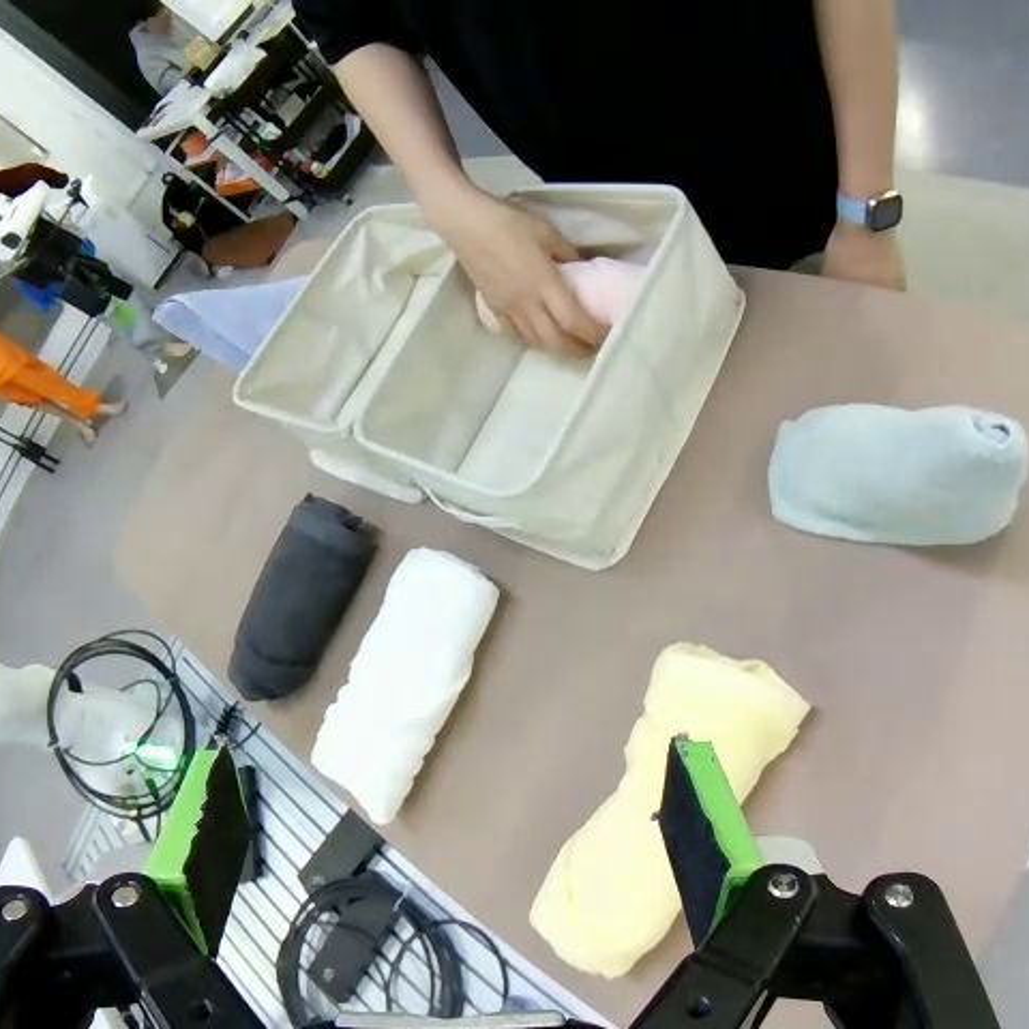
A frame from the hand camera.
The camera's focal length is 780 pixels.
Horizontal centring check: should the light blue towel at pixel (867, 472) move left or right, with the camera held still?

left

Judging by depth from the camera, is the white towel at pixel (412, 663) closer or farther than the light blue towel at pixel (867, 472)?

farther

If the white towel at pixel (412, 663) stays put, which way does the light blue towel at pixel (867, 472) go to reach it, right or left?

left

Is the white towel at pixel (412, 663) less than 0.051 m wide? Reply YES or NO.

NO

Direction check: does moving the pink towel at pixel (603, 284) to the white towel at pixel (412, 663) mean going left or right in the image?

left

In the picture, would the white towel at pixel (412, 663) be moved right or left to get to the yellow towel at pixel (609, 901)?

right

